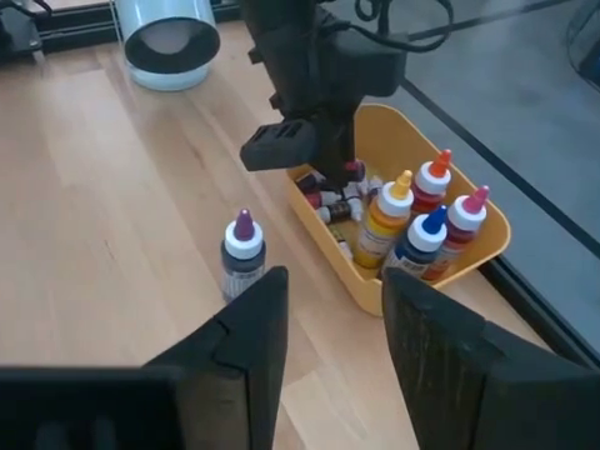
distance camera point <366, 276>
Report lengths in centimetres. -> 39.4 cm.
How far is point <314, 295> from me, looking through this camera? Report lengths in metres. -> Roughly 0.379 m.
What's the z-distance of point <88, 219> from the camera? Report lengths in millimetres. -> It's about 397 mm away.
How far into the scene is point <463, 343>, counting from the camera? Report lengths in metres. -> Around 0.067 m.
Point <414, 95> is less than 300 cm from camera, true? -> yes
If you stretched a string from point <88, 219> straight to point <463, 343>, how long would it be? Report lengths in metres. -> Looks like 0.407 m.
